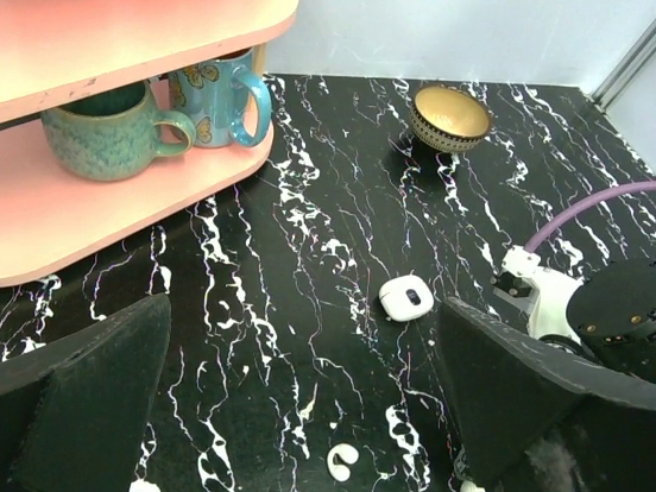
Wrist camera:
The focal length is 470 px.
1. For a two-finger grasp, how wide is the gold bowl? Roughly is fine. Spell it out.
eleven centimetres
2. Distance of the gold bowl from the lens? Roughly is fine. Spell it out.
sixty-four centimetres
